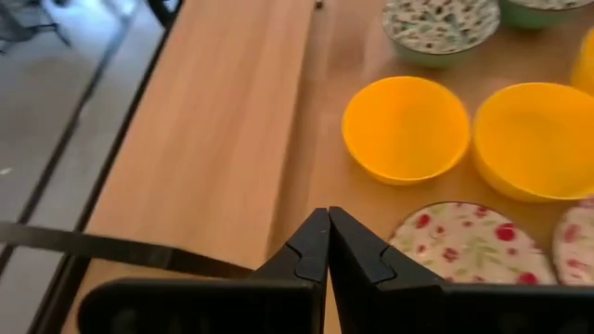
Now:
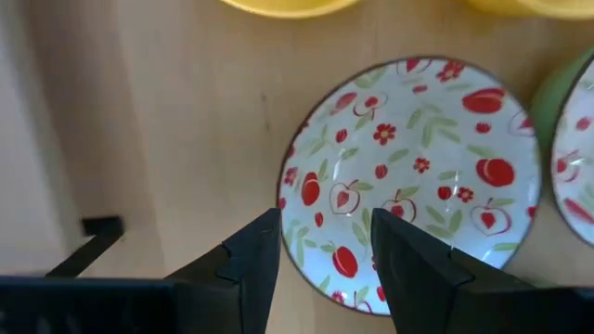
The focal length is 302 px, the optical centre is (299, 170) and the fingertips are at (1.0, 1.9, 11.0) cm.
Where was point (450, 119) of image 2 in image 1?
[491, 247]
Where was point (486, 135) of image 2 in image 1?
[515, 257]
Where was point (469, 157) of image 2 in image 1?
[509, 274]
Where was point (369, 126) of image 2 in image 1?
[440, 247]
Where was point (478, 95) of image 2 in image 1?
[501, 228]
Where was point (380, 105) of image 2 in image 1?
[446, 234]
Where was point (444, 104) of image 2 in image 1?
[484, 236]
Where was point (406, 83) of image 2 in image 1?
[459, 218]
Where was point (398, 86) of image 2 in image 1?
[455, 221]
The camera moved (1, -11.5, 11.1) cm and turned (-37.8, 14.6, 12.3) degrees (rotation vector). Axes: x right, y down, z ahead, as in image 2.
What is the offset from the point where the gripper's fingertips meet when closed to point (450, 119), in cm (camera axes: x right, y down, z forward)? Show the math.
Match in image 1: (491, 247)
Lens distortion: small
With the camera's turn undone = (491, 247) rotated by (37.8, -14.6, -12.3) degrees = (397, 7)
Disparity in y = 7 - 119 = -112 px
Pixels from centre = 7 - 170 = -163 px
Depth = (focal length · move down - pixels from centre · move ahead) / disparity = (302 · (-11.5) - (-163) · 11.1) / (-112) = (-3473 - (-1809.3)) / (-112) = -1663.7 / (-112) = 14.9 cm
Right of the camera = (x - centre x) · depth / focal length = (450 - 299) · 14.9 / 302 = 7.5 cm
Down from the camera = (y - centre y) · depth / focal length = (119 - 170) · 14.9 / 302 = -2.5 cm
From the fingertips = (right, down, depth) - fingertips = (7.5, -2.5, 14.9) - (1.0, 1.9, 11.0) = (6.5, -4.4, 3.9) cm
Between the fingers? no
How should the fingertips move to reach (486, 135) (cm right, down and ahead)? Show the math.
Match in image 1: (515, 257)
Lens distortion: small
With the camera's turn undone = (515, 257) rotated by (37.8, -14.6, -12.3) degrees = (416, 13)
Disparity in y = 13 - 135 = -122 px
Pixels from centre = 13 - 170 = -157 px
Depth = (focal length · move down - pixels from centre · move ahead) / disparity = (302 · (-11.5) - (-157) · 11.1) / (-122) = (-3473 - (-1742.7)) / (-122) = -1730.3 / (-122) = 14.2 cm
Right of the camera = (x - centre x) · depth / focal length = (486 - 299) · 14.2 / 302 = 8.8 cm
Down from the camera = (y - centre y) · depth / focal length = (135 - 170) · 14.2 / 302 = -1.6 cm
From the fingertips = (right, down, depth) - fingertips = (8.8, -1.6, 14.2) - (1.0, 1.9, 11.0) = (7.8, -3.5, 3.2) cm
Between the fingers? no
